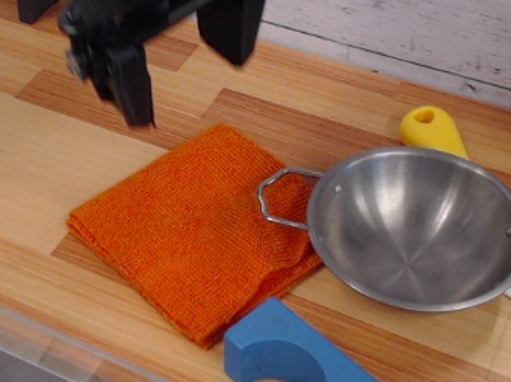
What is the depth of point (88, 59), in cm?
34.4
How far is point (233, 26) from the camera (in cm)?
39.2
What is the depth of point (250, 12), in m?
0.381
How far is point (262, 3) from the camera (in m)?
0.383
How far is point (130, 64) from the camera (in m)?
0.347
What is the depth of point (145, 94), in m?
0.366
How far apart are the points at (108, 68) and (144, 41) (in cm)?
2.1
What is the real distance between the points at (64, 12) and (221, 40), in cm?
9.4
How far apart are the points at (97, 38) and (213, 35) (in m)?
0.082
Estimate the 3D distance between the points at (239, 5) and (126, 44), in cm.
6.1
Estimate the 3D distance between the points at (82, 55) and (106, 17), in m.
0.019
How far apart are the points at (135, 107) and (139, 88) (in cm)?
1.0
